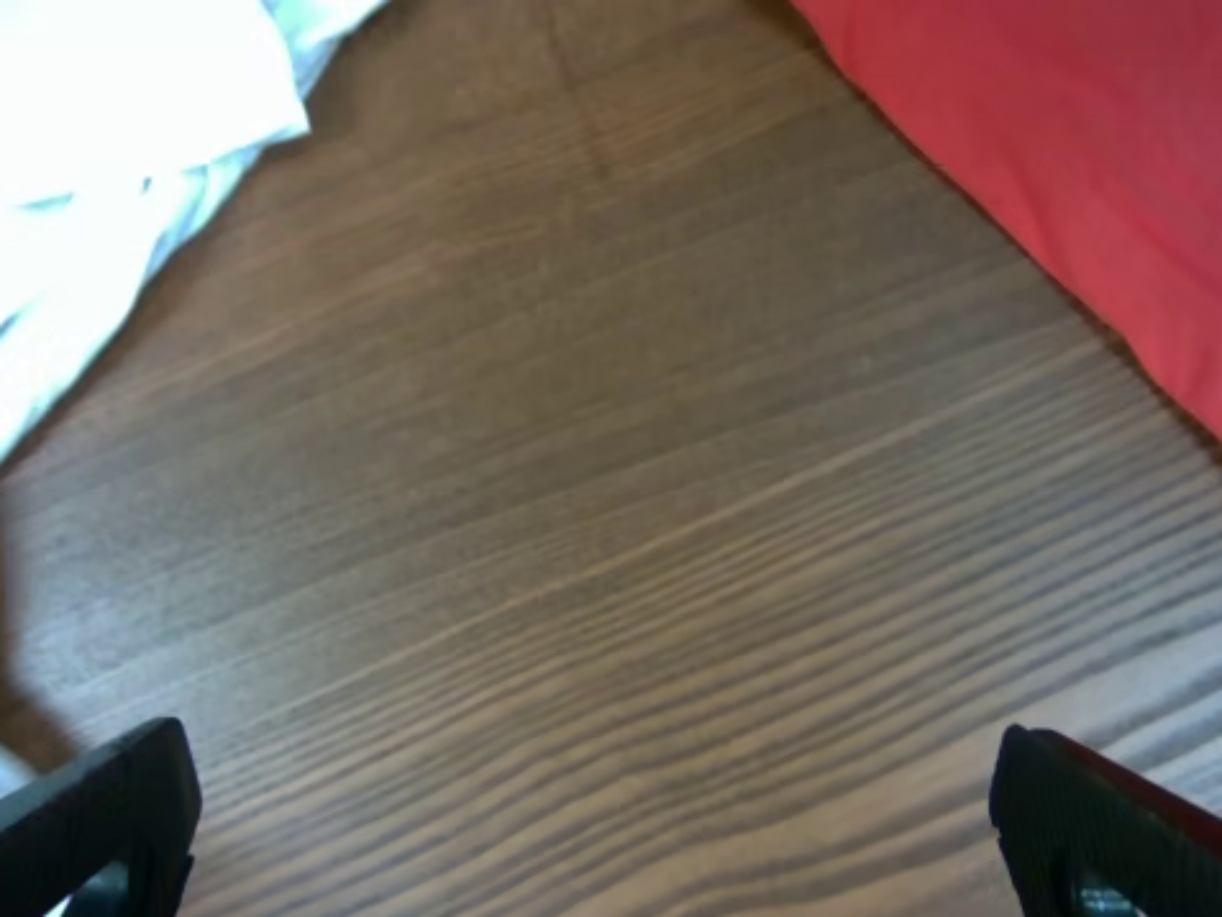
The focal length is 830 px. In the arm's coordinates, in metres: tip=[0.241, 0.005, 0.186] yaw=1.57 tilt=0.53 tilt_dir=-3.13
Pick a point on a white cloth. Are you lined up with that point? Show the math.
White cloth: pixel (42, 131)
Going straight down, the gripper lands at: (620, 616)
Gap right in the picture ≈ -0.221 m
Gap up in the picture ≈ 0.181 m
Picture right, in the arm's axes = (cos(yaw), sin(yaw)) = (cos(1.57), sin(1.57)) = (0.001, 1.000)
Picture up, in the arm's axes = (-sin(yaw), cos(yaw)) = (-1.000, 0.001)
Move = gap right · picture right + gap up · picture up = -0.221 · (0.001, 1.000) + 0.181 · (-1.000, 0.001) = (-0.181, -0.221) m
New position = tip + move = (0.241, 0.005) + (-0.181, -0.221) = (0.060, -0.216) m
Length of the move = √((-0.181)² + (-0.221)²) = 0.286 m
Lined up (within 0.02 m)? 0.286 ≥ 0.02, so no
